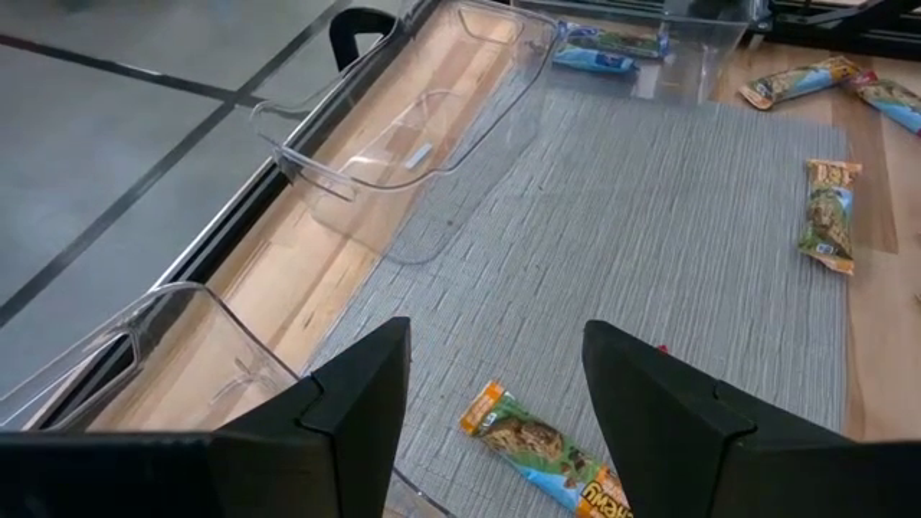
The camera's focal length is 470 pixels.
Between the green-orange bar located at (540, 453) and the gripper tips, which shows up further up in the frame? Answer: the gripper tips
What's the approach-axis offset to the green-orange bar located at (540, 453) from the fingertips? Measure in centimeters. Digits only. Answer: 13.9
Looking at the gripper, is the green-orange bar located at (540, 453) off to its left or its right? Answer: right
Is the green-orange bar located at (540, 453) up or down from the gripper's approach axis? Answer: down
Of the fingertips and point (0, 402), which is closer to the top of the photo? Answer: the fingertips
